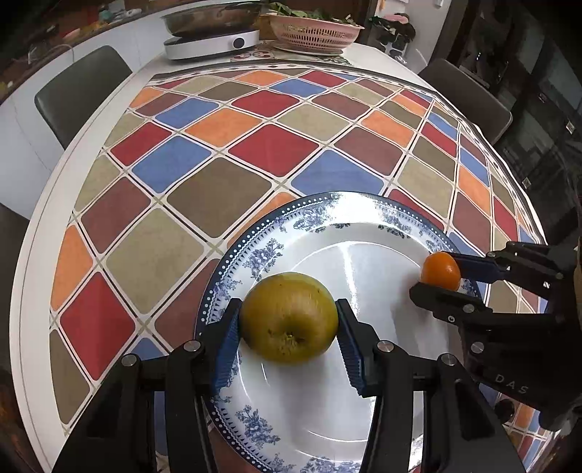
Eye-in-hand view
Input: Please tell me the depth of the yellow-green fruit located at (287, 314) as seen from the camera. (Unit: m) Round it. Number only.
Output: 0.09
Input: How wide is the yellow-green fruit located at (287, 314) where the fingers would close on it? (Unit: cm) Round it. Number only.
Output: 4
